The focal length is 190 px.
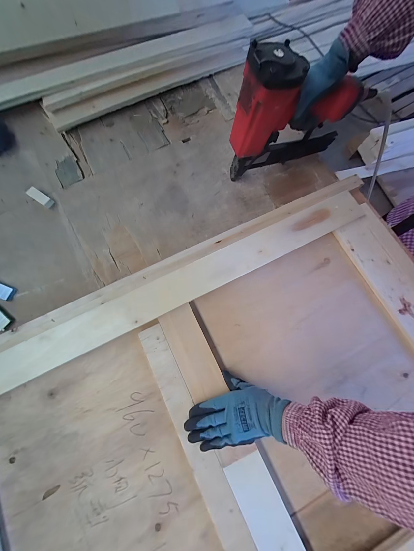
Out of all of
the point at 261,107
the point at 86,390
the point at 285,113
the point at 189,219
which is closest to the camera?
the point at 261,107

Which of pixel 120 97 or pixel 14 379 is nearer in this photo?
pixel 14 379

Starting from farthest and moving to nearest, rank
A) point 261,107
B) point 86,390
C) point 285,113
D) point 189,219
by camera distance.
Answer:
point 189,219, point 86,390, point 285,113, point 261,107

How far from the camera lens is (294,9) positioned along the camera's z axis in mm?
1607

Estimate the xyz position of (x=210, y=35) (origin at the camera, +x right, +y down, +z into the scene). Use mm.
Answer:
(10, -689, 548)

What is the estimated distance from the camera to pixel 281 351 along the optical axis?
1.308ft

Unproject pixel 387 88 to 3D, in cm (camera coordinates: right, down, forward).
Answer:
(128.2, -133.1, 135.9)

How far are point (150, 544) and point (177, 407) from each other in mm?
212

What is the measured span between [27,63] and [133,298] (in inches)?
30.09

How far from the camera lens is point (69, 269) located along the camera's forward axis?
437 millimetres

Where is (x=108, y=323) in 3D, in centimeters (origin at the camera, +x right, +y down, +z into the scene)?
(-19.1, 9.4, 37.2)

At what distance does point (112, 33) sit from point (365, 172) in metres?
1.376

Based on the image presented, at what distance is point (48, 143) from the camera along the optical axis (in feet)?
1.647

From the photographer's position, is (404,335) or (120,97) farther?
(120,97)

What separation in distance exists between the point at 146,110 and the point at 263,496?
91.8 cm

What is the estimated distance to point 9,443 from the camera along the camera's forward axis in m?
0.351

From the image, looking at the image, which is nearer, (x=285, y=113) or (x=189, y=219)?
(x=285, y=113)

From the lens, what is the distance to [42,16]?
19.83 inches

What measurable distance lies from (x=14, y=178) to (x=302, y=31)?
2412 millimetres

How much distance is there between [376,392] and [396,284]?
0.229 metres

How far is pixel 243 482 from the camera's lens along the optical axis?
1.085 ft

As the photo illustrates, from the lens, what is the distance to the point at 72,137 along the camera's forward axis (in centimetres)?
51.6

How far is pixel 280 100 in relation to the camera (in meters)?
0.304
